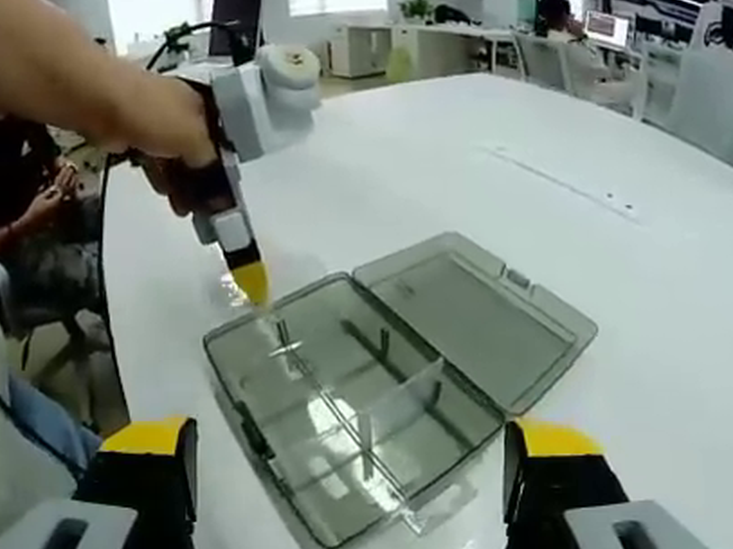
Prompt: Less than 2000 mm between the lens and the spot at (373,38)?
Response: No

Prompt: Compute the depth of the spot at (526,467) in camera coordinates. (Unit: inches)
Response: 3.1 in

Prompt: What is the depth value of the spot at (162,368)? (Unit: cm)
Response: 26.8 cm

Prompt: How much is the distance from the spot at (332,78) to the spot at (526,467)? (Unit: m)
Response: 5.150 m

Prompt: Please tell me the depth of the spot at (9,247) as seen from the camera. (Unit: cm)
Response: 56.2 cm

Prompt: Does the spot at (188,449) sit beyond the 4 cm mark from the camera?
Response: Yes

